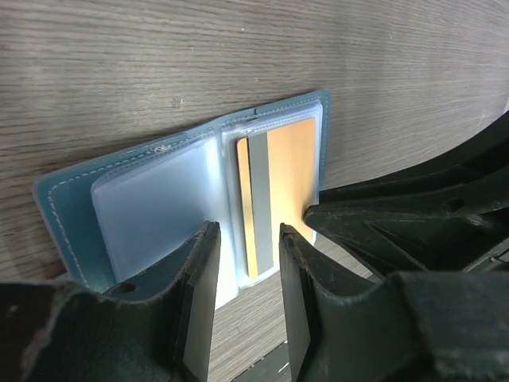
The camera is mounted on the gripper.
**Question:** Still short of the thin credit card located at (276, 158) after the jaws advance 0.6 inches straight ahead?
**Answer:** Yes.

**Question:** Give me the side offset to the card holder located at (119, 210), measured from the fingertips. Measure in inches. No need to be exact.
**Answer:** 2 inches to the left.

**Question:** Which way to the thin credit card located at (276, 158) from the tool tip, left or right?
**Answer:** Right.

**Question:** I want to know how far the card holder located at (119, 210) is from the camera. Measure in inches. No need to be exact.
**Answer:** 5 inches.

